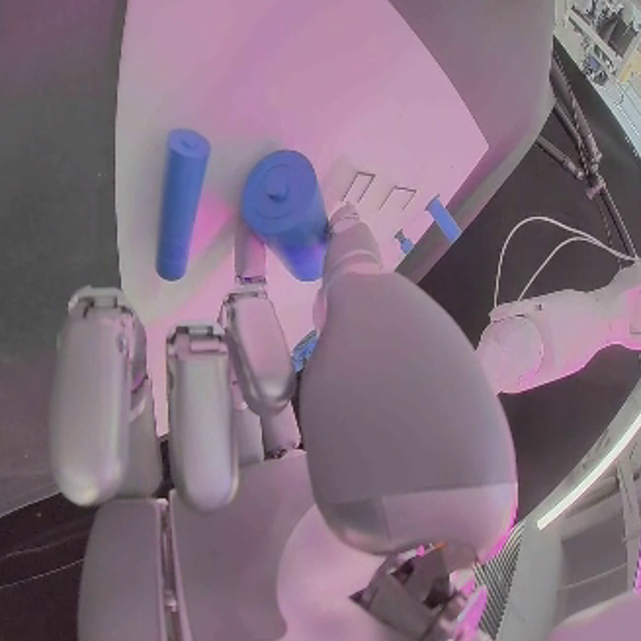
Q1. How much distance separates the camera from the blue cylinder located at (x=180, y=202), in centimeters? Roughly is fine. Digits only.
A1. 8

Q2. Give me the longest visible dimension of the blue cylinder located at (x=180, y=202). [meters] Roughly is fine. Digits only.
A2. 0.05

